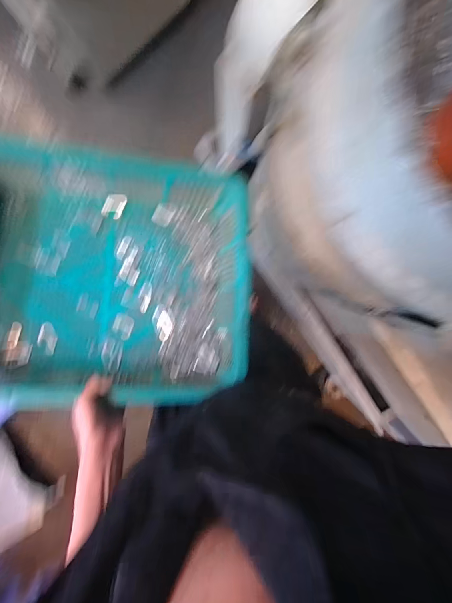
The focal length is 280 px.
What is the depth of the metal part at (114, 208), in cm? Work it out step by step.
Edge pixels: (124, 194), (113, 219)
Physical span ≈ 5.3 cm
Apparent span = √((124 - 113)² + (219 - 194)²) = 27 px
Depth = focal length · physical span / apparent span = 280 · 5.3 / 27 = 55.0 cm
